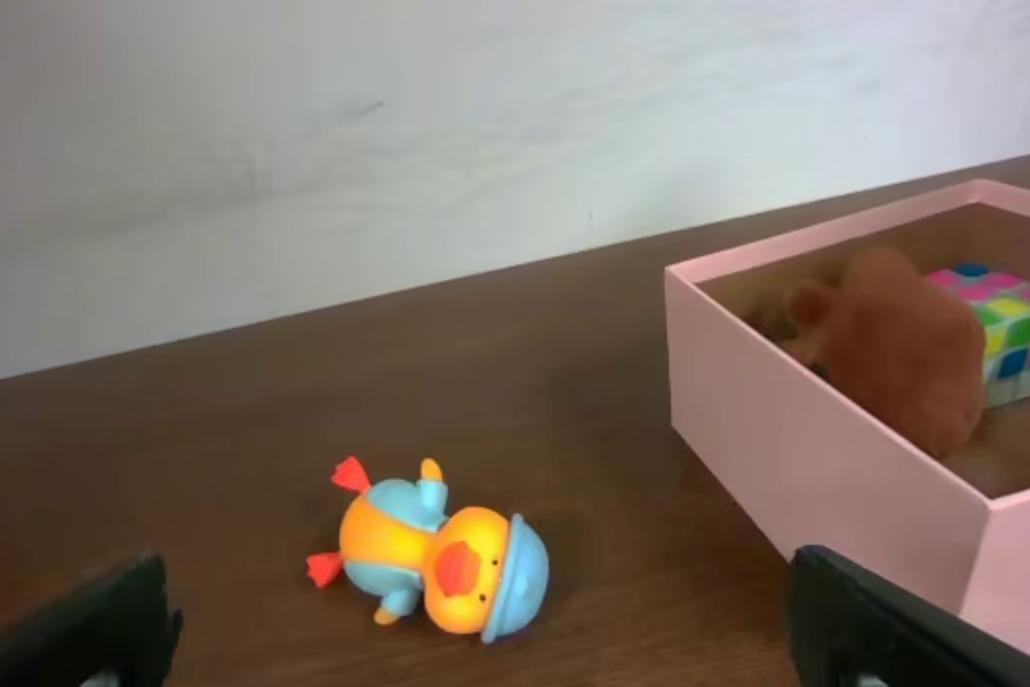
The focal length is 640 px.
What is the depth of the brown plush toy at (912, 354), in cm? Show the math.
Real size ≈ 9.4 cm
Endpoints: (813, 281), (981, 405)
Apparent size = √((981 − 813)² + (405 − 281)²) = 209 px
Distance = focal length × real size ÷ apparent size = 640 × 9.4 ÷ 209 = 28.8 cm
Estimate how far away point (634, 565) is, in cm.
29.5
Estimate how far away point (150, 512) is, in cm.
39.8
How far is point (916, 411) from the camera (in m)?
0.282
